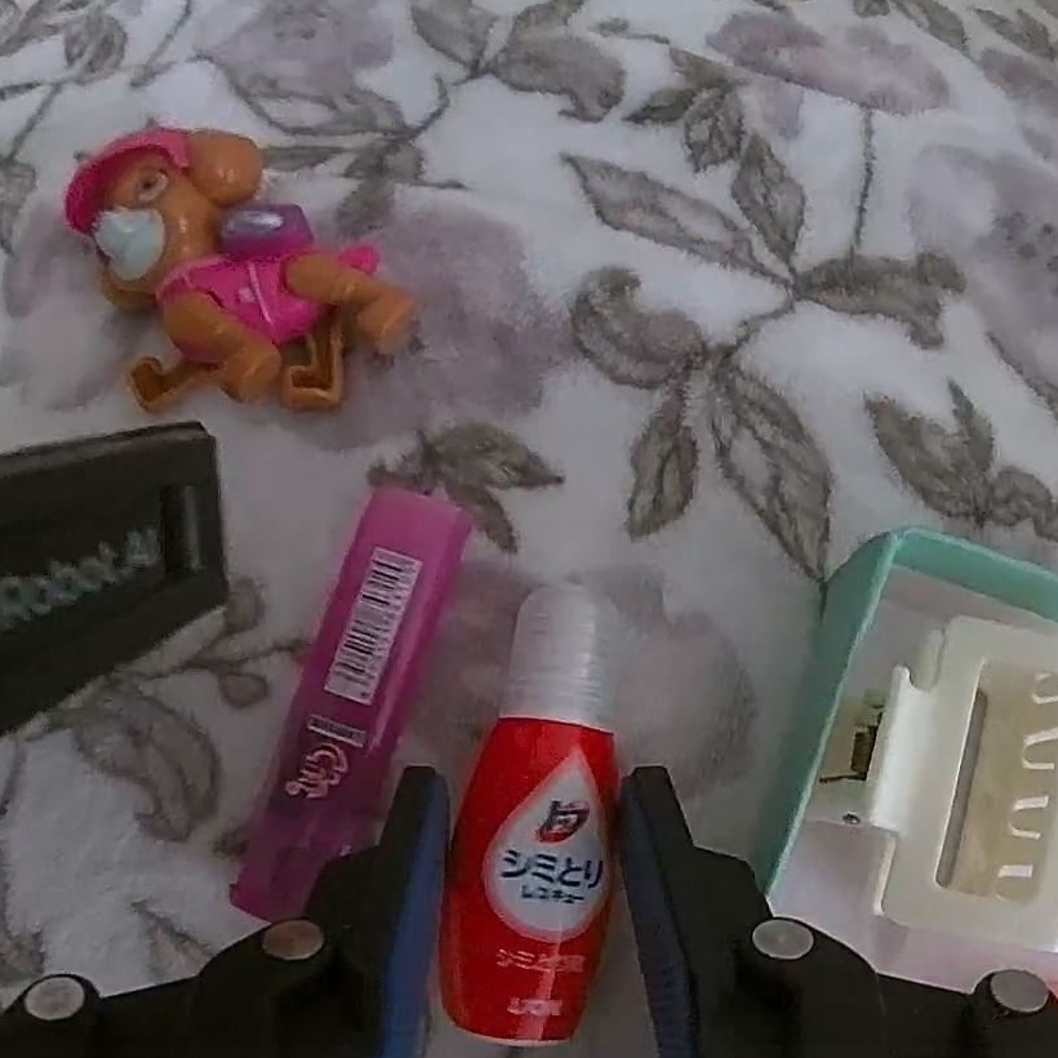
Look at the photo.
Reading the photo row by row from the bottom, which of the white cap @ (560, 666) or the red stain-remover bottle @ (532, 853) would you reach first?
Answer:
the red stain-remover bottle
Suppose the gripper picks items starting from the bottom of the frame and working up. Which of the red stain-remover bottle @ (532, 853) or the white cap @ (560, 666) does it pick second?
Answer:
the white cap
